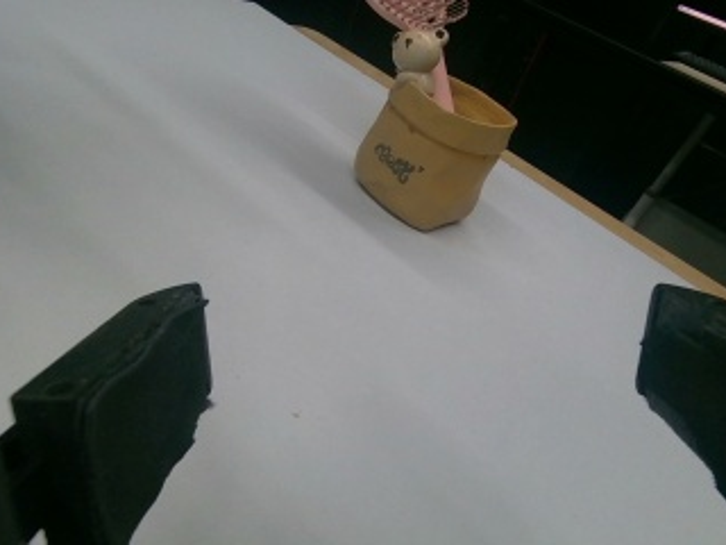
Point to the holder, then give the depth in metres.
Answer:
(432, 155), 0.282 metres

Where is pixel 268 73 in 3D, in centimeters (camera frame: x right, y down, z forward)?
(-8.5, -18.0, 45.0)

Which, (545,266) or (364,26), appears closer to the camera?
(545,266)

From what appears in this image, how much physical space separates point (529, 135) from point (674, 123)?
1.814ft

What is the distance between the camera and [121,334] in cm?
7.3

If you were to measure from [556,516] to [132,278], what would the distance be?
7.52 inches

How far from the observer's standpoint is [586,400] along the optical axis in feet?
0.770

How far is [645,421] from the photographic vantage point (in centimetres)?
23.6

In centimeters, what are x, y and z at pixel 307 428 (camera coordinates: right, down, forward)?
(-2.0, 5.6, 17.8)

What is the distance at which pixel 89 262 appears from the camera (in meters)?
0.207

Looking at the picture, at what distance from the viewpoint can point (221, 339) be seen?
0.198 meters

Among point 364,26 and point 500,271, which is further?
point 364,26

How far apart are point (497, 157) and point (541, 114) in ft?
5.728

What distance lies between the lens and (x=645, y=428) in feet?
0.761

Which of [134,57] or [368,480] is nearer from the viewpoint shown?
[368,480]

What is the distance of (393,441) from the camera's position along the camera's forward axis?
18.4 cm

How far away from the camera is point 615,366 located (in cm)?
26.4

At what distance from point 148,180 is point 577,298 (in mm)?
262
